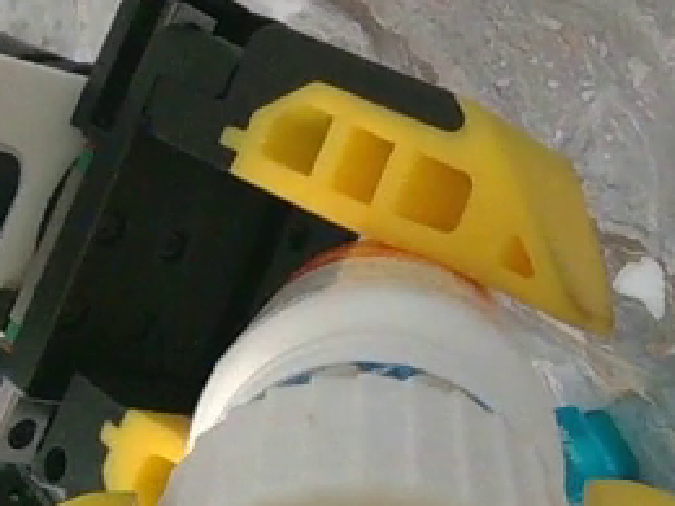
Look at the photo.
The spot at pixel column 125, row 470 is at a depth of 6.5 in.
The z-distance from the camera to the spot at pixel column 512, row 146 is 6.0 in.
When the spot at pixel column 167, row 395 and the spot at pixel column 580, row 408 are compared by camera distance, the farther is the spot at pixel column 580, row 408.
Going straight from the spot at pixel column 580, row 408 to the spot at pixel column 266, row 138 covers 9.5 in.
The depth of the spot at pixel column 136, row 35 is 7.2 in.
